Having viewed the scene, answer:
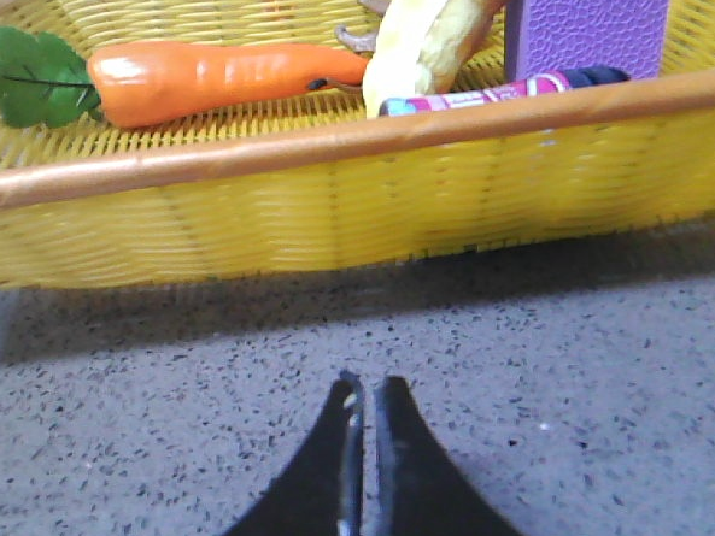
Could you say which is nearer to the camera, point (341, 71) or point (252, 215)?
point (252, 215)

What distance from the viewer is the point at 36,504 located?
150 millimetres

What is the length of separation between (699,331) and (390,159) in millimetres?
111

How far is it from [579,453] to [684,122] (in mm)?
88

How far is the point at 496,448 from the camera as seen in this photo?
15.3cm

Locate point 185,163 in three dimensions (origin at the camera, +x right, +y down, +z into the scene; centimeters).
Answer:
(-4.1, -2.5, 14.2)

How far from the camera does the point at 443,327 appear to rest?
0.620 feet

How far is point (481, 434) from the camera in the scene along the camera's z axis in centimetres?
15.7

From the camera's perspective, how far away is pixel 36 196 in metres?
0.14

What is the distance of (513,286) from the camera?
202 millimetres

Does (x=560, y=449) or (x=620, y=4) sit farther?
(x=620, y=4)

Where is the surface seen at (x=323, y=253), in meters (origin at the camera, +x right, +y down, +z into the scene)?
(-0.011, -0.005, 0.189)

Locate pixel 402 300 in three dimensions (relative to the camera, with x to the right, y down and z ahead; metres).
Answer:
(0.015, 0.011, 0.200)

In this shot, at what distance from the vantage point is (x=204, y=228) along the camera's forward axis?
16.7cm

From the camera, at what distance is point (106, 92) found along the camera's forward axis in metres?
0.29

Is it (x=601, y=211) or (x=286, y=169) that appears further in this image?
(x=601, y=211)

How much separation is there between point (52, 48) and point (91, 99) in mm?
28

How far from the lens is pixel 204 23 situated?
0.37 m

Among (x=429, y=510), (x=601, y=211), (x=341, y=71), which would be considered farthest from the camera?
(x=341, y=71)

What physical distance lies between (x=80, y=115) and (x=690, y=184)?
0.898 feet

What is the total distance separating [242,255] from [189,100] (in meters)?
0.14

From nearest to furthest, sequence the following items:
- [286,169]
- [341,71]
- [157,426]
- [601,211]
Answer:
[286,169]
[157,426]
[601,211]
[341,71]

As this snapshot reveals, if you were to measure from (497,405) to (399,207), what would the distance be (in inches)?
2.43
